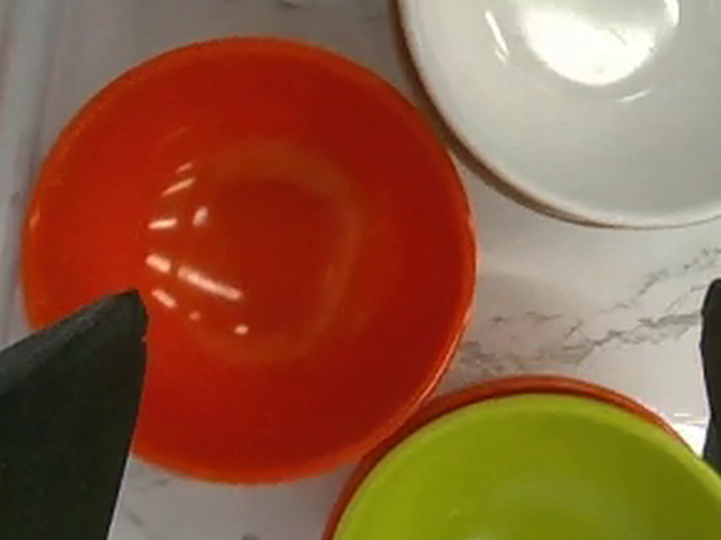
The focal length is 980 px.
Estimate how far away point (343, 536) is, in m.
0.243
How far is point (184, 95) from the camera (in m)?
0.244
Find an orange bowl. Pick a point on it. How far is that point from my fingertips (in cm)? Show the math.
Where the fingertips would meet: at (419, 310), depth ≈ 14.9 cm
Orange bowl: at (249, 246), depth ≈ 27.3 cm
Ahead = object depth - fingertip depth = 27.3 - 14.9 = 12.4 cm
Right of the fingertips ≈ -4.9 cm
Down from the fingertips ≈ -0.2 cm
Distance = √(ahead² + right² + down²) = √(12.4² + (-4.9)² + (-0.2)²) = 13.3 cm
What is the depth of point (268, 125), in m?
0.258
